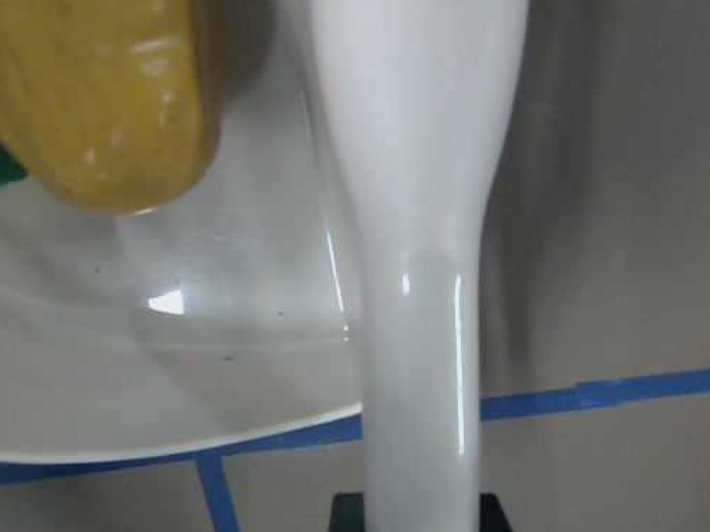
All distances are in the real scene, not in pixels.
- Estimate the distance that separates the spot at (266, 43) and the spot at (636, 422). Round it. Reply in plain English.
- The actual distance between the spot at (266, 43) and the spot at (636, 422) is close to 18 centimeters.
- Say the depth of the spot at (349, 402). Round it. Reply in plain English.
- In camera coordinates, the spot at (349, 402) has a depth of 20 centimeters.
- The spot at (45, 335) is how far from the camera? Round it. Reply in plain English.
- The spot at (45, 335) appears at a camera distance of 22 centimeters.
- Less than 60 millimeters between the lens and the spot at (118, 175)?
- No
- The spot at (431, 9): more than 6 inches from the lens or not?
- No
